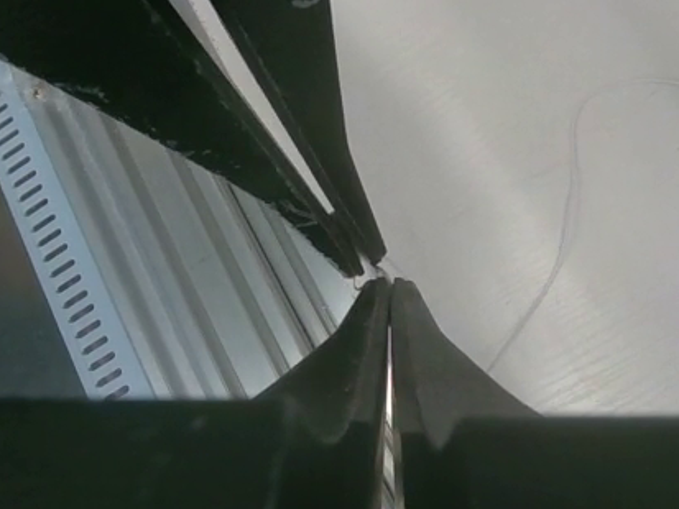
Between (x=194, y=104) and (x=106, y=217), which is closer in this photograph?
(x=194, y=104)

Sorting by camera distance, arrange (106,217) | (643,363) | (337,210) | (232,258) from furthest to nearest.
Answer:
(106,217) > (232,258) > (643,363) > (337,210)

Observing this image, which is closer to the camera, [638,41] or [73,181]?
[638,41]

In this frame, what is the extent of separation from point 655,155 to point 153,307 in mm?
295

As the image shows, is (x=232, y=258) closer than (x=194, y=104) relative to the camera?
No

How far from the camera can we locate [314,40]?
0.11m

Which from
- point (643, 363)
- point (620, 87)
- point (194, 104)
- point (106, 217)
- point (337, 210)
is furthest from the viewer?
point (106, 217)

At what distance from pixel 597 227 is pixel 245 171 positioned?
26.0 centimetres

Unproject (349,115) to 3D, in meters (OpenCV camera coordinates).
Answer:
(0.006, -0.082, 0.376)

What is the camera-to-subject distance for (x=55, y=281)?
16.05 inches

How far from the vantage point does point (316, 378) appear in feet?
0.30

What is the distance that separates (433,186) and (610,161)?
0.317 ft

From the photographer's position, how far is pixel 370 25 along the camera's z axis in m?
0.38

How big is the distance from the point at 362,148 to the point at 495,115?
0.256 ft

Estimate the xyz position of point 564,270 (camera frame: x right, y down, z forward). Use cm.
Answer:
(11.9, 0.8, 33.1)

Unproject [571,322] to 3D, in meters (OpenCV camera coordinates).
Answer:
(0.120, 0.035, 0.326)

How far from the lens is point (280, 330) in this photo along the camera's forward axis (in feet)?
1.20

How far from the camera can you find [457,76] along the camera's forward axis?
36.2 centimetres

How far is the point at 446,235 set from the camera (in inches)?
13.76

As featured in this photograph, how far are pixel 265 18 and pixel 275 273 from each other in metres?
0.28

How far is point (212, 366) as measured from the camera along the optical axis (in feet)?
1.22

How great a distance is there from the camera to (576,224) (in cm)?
33.2

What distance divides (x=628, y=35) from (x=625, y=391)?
0.19 m
